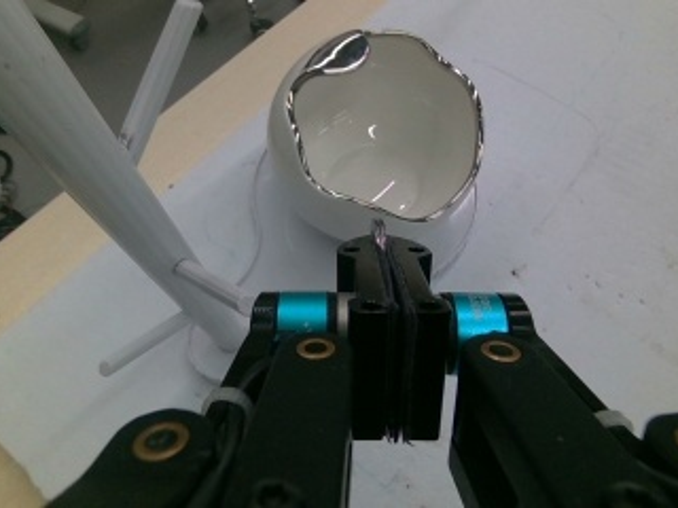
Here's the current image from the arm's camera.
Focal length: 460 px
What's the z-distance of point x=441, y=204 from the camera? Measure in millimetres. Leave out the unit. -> 300
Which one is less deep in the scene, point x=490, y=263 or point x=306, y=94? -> point x=306, y=94
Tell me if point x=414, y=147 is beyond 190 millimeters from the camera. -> Yep.
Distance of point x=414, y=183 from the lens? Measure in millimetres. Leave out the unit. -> 340
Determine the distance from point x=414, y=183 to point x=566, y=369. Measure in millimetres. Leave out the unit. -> 277
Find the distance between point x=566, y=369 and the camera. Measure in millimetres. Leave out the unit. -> 72
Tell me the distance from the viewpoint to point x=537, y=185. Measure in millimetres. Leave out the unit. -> 365
